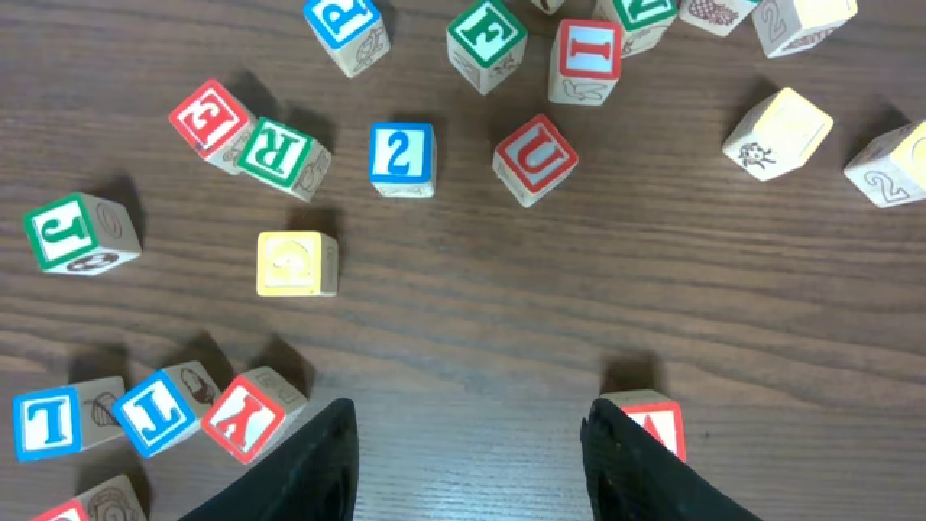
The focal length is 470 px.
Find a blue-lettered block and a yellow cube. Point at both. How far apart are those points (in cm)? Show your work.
Blue-lettered block: pixel (402, 143), depth: about 22.5 cm
Yellow cube: pixel (297, 253), depth: about 22.1 cm
Gap in the image plane: about 7.2 cm
Depth gap = 22.5 - 22.1 = 0.4 cm
Straight-line distance = sqrt(gap in the image plane^2 + depth gap^2) = sqrt(7.2^2 + 0.4^2) = 7.2 cm
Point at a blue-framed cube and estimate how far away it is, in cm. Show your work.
Position in the image: (47, 410)
Opposite edges: (44, 390), (49, 457)
Size in the image = sqrt((49 - 44)^2 + (457 - 390)^2) = 67 px
Real size: about 3.1 cm
Distance from the camera = focal length * real size / size in the image = 470 * 3.1 / 67 = 21.7 cm
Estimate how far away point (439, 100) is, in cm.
25.8
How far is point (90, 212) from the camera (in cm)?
22.4
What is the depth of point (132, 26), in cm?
26.3
